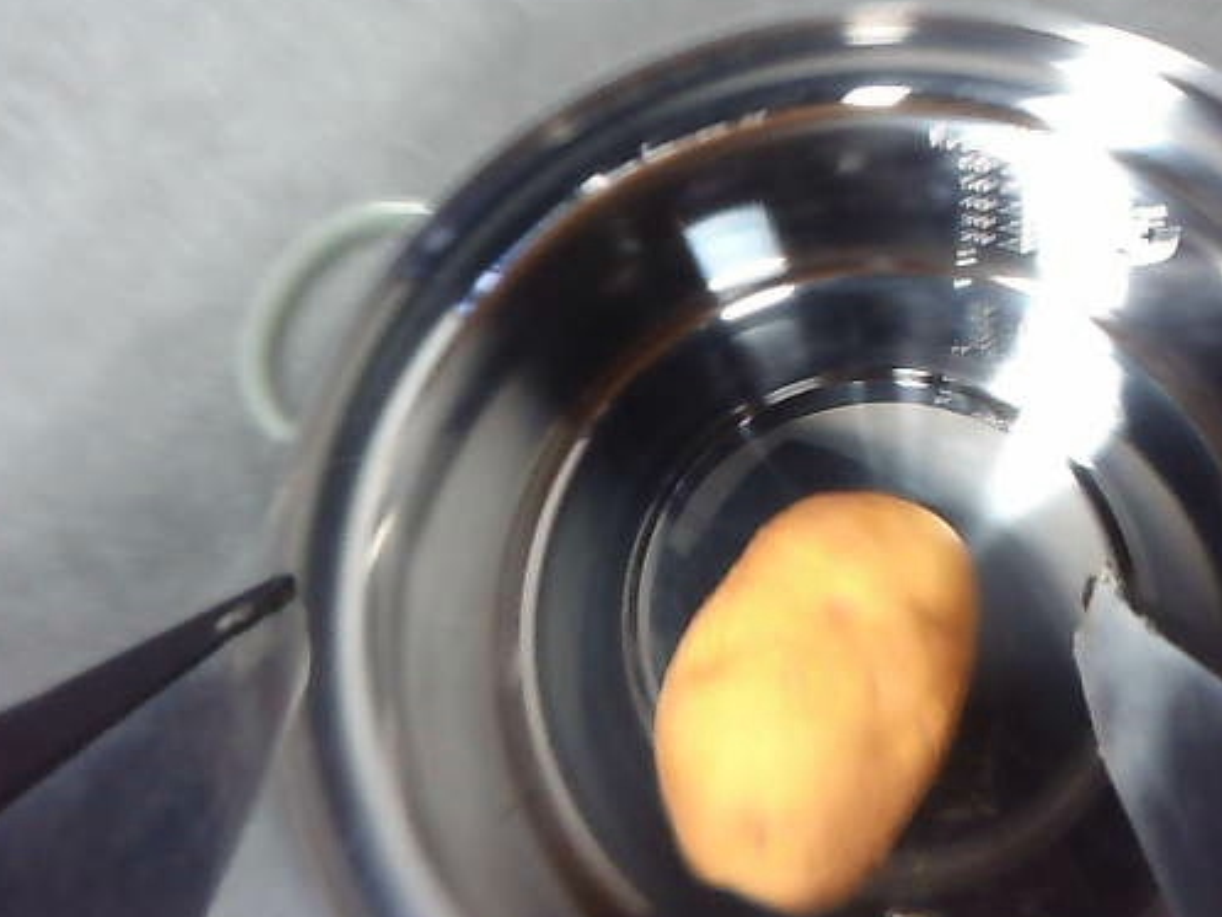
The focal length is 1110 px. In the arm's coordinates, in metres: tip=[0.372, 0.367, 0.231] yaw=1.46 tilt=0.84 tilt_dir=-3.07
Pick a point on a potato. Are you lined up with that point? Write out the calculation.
Potato: pixel (822, 694)
Going straight down, the gripper lands at: (787, 733)
Offset right in the picture ≈ 0.007 m
Offset up in the picture ≈ 0.007 m
Picture right, in the arm's axes = (cos(yaw), sin(yaw)) = (cos(1.46), sin(1.46)) = (0.111, 0.994)
Picture up, in the arm's axes = (-sin(yaw), cos(yaw)) = (-0.994, 0.111)
Move = offset right × picture right + offset up × picture up = 0.007 × (0.111, 0.994) + 0.007 × (-0.994, 0.111) = (-0.006, 0.008) m
New position = tip + move = (0.372, 0.367) + (-0.006, 0.008) = (0.366, 0.375) m
Length of the move = √((-0.006)² + 0.008²) = 0.010 m
Lined up (within 0.02 m)? 0.010 < 0.02, so yes
